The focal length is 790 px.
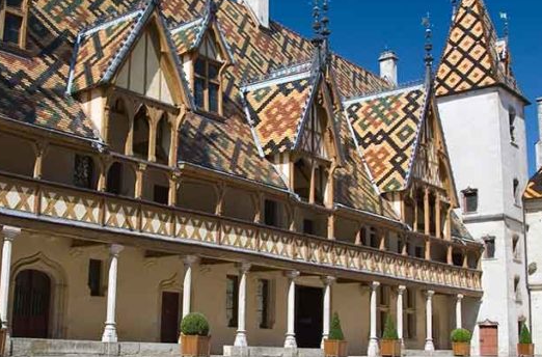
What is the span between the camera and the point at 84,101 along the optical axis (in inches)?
895

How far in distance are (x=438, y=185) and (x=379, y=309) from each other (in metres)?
6.41

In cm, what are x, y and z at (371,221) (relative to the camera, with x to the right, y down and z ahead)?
(396, 173, 3232)

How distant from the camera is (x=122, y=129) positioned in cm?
2416

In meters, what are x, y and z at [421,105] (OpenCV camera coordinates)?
(6.69, -3.28, 36.80)

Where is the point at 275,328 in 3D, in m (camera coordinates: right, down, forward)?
(0.16, 5.76, 30.55)

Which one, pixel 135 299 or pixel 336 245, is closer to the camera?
pixel 135 299

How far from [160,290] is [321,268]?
652cm

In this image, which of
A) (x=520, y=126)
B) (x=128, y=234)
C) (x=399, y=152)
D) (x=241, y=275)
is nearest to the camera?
(x=128, y=234)

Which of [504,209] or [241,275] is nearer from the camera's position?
[241,275]

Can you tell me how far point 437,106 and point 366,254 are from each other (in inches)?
486

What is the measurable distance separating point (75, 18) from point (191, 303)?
10.2 m

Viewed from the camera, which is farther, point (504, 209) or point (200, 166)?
point (504, 209)

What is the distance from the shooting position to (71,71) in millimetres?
23799

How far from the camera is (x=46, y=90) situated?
72.6ft

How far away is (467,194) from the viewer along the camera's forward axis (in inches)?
1694

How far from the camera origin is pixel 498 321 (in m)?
40.5

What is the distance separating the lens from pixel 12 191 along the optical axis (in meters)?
19.4

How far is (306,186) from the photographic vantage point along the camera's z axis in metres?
30.5

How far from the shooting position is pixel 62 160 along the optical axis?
22.3 meters

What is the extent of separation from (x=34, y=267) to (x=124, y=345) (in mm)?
3454

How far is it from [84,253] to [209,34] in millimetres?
9742

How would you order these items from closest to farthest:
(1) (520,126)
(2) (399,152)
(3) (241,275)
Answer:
(3) (241,275) < (2) (399,152) < (1) (520,126)
